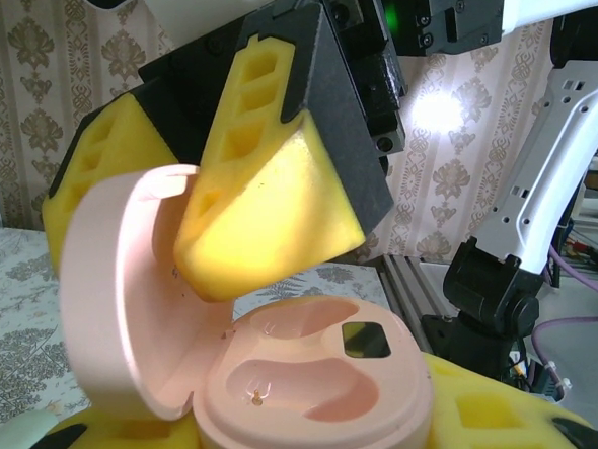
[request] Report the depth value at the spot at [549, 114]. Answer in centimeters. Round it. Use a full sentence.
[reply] The spot at [549, 114] has a depth from the camera of 36 cm.
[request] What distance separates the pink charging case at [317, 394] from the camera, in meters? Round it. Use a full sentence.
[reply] Looking through the camera, the pink charging case at [317, 394] is about 0.06 m away.
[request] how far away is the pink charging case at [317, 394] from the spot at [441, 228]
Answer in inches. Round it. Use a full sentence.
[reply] The distance of the spot at [441, 228] from the pink charging case at [317, 394] is about 28 in.
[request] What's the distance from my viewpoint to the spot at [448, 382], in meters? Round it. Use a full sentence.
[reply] The estimated depth of the spot at [448, 382] from the camera is 0.07 m.
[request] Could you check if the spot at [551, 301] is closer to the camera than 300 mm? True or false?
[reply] false
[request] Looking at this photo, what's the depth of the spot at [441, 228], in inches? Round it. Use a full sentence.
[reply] The spot at [441, 228] appears at a camera distance of 28 in.
